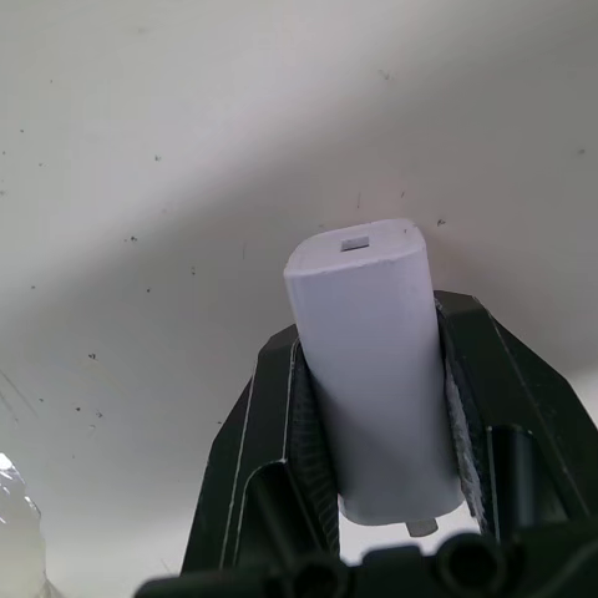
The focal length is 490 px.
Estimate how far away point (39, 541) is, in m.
0.158
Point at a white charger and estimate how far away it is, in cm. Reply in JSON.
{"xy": [369, 374], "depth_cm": 7.5}
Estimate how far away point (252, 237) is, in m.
0.102
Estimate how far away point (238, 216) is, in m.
0.101
